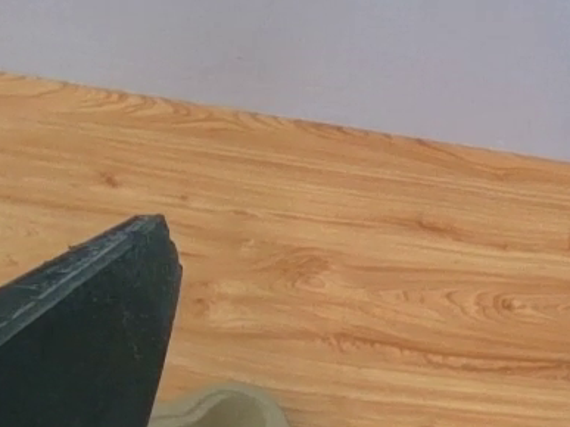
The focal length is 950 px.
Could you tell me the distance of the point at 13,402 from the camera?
10.3 cm

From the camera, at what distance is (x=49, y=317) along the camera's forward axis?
110 mm

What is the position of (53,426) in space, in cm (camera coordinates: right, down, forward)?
(-2.4, 2.3, 11.2)

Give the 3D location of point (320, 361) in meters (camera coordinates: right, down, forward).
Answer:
(0.028, 0.104, 0.691)

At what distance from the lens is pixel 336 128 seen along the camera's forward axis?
0.812 metres

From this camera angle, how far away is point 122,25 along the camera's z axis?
74.5 cm

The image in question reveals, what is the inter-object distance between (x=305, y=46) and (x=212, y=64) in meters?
0.078

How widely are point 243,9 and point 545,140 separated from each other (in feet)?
0.927

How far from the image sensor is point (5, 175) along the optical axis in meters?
0.751

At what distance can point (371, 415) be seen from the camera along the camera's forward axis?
0.671 metres

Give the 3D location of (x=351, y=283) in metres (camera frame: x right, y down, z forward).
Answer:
(0.053, 0.052, 0.729)

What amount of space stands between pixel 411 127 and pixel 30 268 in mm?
317

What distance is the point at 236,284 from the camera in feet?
2.356

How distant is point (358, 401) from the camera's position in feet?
2.217

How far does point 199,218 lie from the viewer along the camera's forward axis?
74.8 centimetres

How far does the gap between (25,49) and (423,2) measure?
0.316 metres
